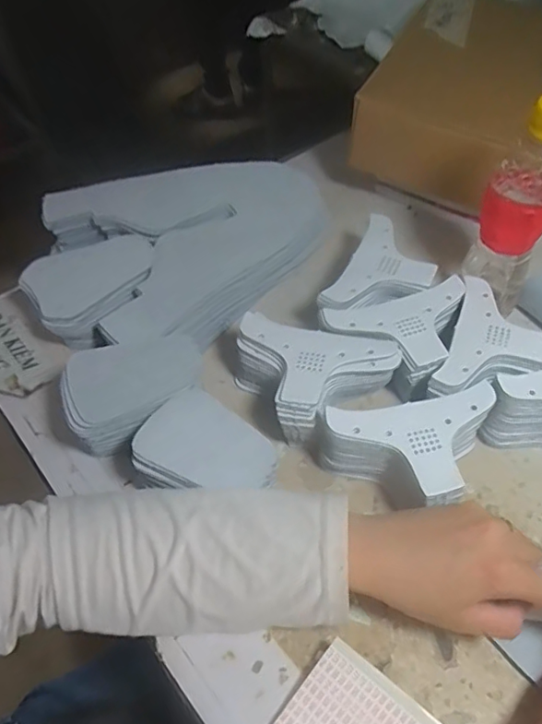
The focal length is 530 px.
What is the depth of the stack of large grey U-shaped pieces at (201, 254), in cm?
51.6
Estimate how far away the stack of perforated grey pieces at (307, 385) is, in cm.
42.8
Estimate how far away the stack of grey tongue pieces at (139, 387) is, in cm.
40.9
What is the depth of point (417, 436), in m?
0.352
